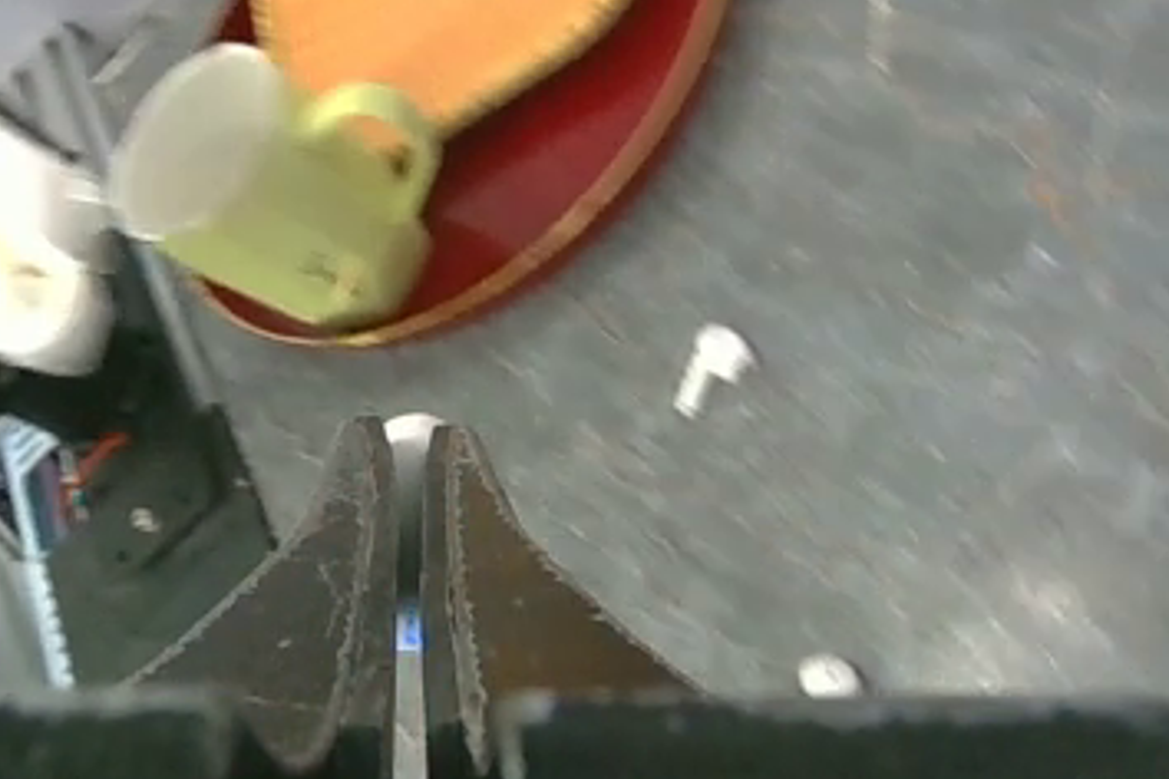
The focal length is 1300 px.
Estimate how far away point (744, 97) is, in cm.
48.4
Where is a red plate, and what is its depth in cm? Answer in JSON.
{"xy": [543, 173], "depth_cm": 52.4}
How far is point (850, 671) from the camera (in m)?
0.368
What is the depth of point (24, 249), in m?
0.245
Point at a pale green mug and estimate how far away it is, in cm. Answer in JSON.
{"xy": [255, 183], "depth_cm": 45.2}
